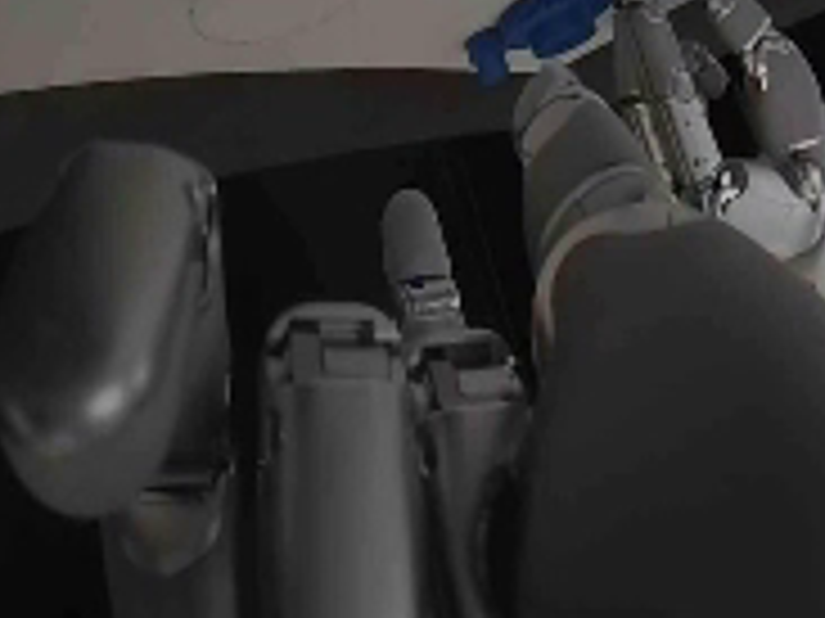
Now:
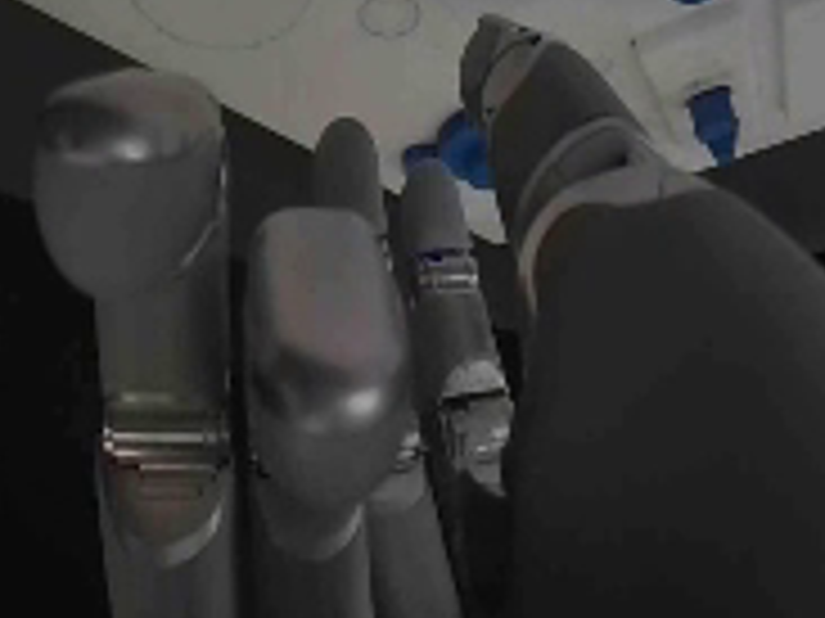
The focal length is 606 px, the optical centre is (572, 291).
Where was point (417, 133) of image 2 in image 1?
[481, 21]
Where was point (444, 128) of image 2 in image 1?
[507, 13]
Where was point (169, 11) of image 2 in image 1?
[235, 27]
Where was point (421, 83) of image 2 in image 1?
out of view
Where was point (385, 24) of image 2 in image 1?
out of view
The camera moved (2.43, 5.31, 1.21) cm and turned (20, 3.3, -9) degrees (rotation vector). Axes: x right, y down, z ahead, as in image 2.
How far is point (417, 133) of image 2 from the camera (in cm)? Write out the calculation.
In image 1: (481, 21)
Lens distortion: too large to triangulate
Depth by eye: about 28.6 cm
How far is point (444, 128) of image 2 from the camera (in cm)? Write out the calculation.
In image 1: (507, 13)
Lens distortion: too large to triangulate
Depth by eye: about 28.3 cm
